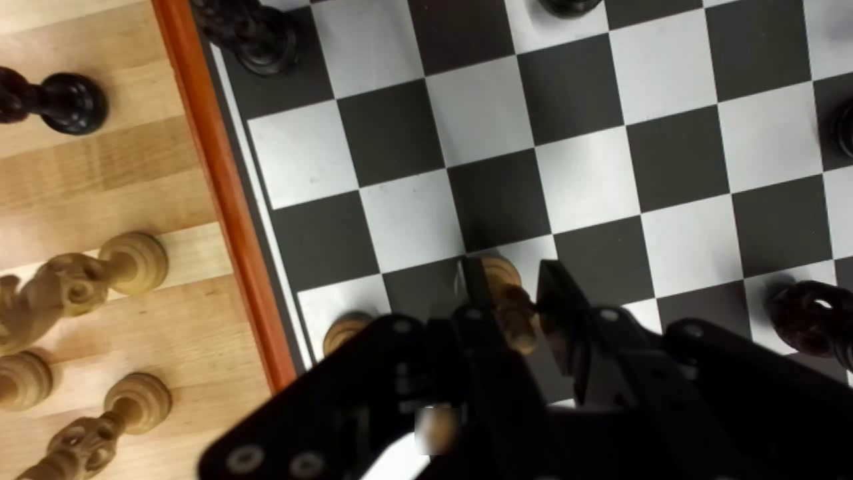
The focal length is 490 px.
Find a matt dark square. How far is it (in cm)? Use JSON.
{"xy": [496, 184], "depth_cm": 21.8}
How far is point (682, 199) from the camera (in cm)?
21.8
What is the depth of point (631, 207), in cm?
21.9
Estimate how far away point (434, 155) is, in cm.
21.6
